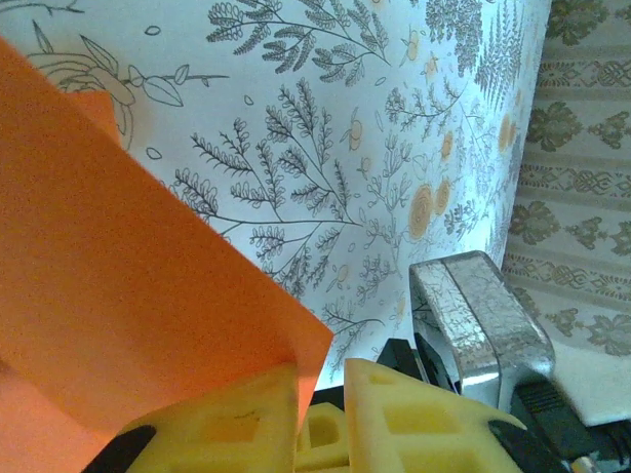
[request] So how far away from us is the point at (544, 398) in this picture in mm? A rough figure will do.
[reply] 85 mm.
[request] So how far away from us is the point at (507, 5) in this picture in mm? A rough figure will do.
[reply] 334 mm.
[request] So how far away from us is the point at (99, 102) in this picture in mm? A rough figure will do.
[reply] 90 mm.
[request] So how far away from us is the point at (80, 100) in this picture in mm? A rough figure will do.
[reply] 86 mm.
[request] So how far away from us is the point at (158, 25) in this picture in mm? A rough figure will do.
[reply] 98 mm.
